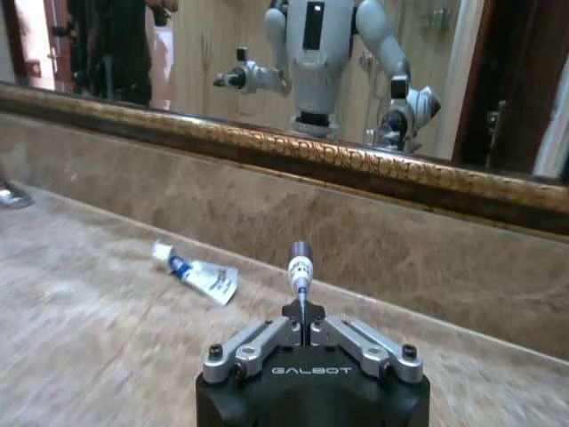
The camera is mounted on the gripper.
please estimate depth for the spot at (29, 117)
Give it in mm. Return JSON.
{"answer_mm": 652}
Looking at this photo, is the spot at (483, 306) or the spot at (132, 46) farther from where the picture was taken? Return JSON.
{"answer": "spot at (132, 46)"}
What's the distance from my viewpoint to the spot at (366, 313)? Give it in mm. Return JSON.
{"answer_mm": 433}
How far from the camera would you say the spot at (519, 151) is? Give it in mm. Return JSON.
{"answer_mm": 1080}
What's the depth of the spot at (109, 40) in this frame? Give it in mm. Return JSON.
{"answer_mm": 1452}
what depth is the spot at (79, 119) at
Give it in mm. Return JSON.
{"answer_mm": 595}
